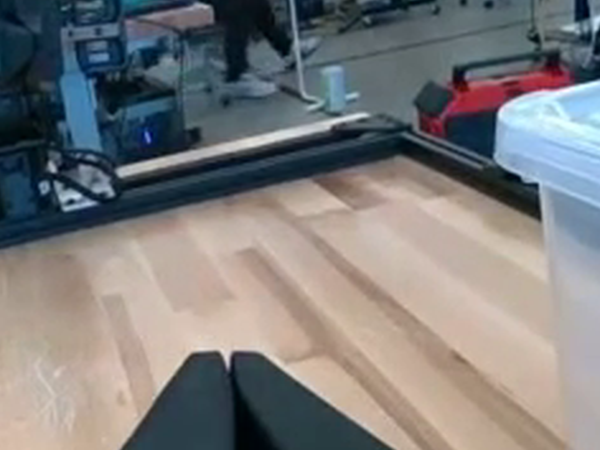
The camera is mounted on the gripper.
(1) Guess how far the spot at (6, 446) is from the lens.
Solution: 41.5 centimeters
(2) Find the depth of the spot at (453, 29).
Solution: 476.2 centimeters
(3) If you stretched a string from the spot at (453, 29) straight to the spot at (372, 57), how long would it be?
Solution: 47.5 centimeters
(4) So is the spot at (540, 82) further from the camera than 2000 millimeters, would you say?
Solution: Yes
